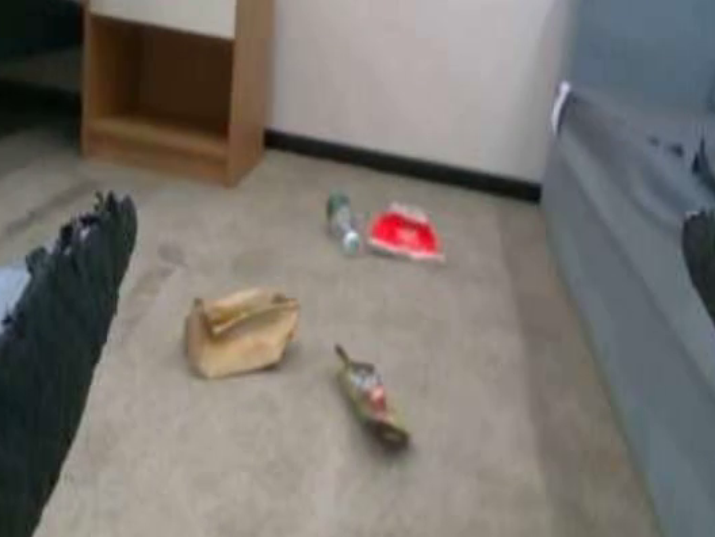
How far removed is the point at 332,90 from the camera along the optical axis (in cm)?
194.0

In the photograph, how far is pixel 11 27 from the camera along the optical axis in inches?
56.13

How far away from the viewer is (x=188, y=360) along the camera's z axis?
95.3cm

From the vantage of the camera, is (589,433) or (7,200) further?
(7,200)

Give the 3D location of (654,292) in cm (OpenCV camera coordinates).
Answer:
(38.1, 2.2, 84.4)

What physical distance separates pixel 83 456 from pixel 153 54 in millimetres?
1320

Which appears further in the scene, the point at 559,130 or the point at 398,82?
the point at 398,82

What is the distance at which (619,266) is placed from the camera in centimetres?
100.4

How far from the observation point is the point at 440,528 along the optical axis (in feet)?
2.473

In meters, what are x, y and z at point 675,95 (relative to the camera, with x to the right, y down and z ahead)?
(0.802, -0.328, 1.642)

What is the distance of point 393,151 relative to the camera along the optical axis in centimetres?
195.3

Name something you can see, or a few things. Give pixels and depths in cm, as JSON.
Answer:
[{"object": "red packet", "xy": [405, 232], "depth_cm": 142.9}, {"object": "flat wrapper", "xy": [370, 395], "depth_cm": 93.5}, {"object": "tan paper bag", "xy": [244, 330], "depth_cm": 96.9}, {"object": "small bottle", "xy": [341, 223], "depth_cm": 142.3}]

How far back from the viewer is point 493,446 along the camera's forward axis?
2.944ft

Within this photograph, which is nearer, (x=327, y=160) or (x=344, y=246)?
(x=344, y=246)

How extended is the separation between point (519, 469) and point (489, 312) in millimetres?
415

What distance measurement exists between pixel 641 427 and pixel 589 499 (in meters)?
0.106

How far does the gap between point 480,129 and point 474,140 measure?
0.028 metres

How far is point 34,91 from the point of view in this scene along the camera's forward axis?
6.733 feet
